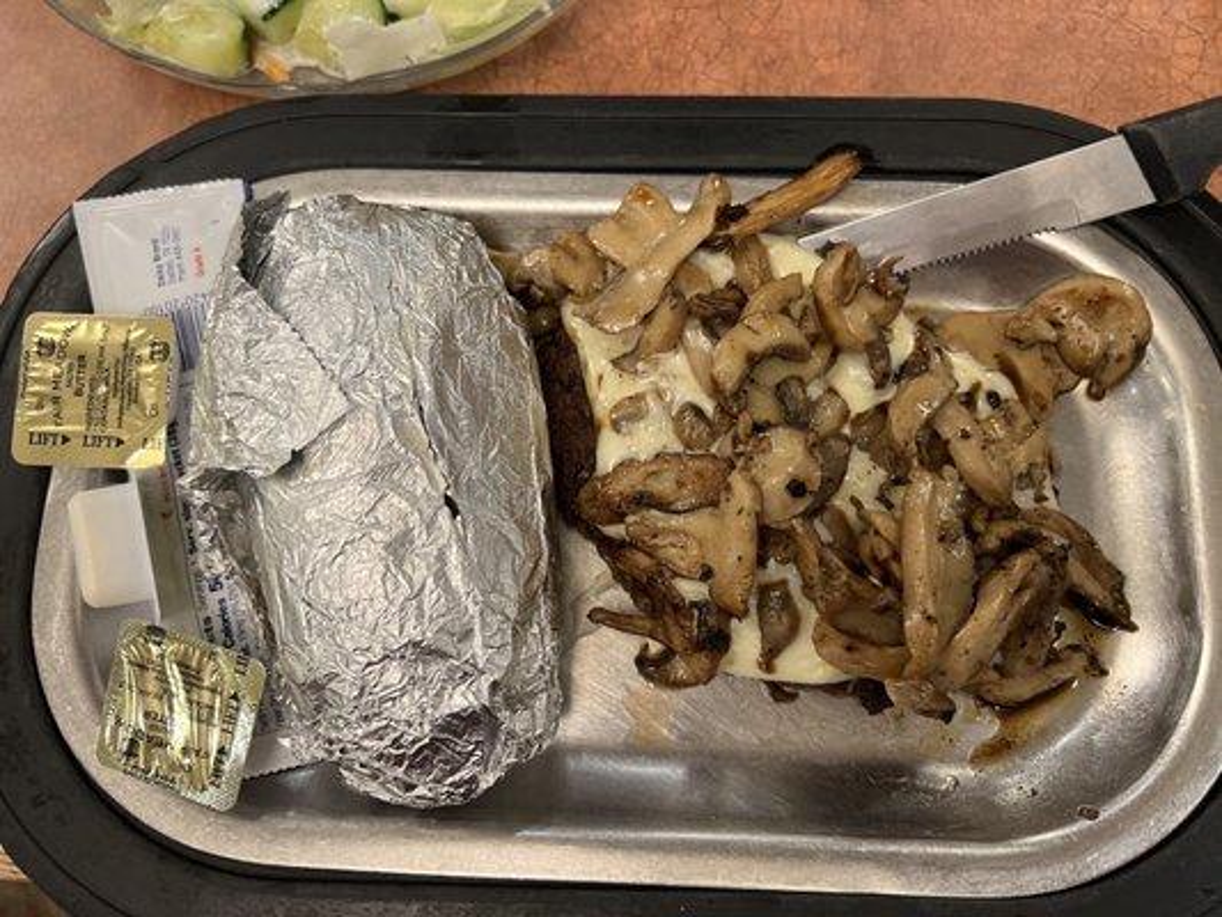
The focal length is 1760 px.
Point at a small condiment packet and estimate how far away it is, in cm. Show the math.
Location: (159, 253)
Opposite edges: (95, 303), (244, 184)
Apparent size = sqrt((244 - 95)**2 + (303 - 184)**2) = 191 px
Actual size ~ 4.8 cm
Distance = focal length * actual size / apparent size = 1760 * 4.8 / 191 = 44.2 cm
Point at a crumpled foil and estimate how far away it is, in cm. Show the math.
Location: (384, 491)
Opposite edges: (324, 198), (448, 803)
Apparent size = sqrt((448 - 324)**2 + (803 - 198)**2) = 618 px
Actual size ~ 14.0 cm
Distance = focal length * actual size / apparent size = 1760 * 14.0 / 618 = 39.9 cm
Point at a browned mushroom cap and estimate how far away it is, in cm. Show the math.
Location: (934, 567)
Opposite edges: (927, 675), (936, 475)
Apparent size = sqrt((936 - 927)**2 + (675 - 475)**2) = 200 px
Actual size ~ 4.6 cm
Distance = focal length * actual size / apparent size = 1760 * 4.6 / 200 = 40.5 cm
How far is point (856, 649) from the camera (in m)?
0.408
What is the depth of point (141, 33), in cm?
46.6
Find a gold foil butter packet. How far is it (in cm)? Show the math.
Location: (179, 714)
Opposite edges: (131, 622), (230, 808)
Apparent size = sqrt((230 - 131)**2 + (808 - 622)**2) = 211 px
Actual size ~ 5.0 cm
Distance = focal length * actual size / apparent size = 1760 * 5.0 / 211 = 41.7 cm
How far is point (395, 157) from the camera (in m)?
0.445
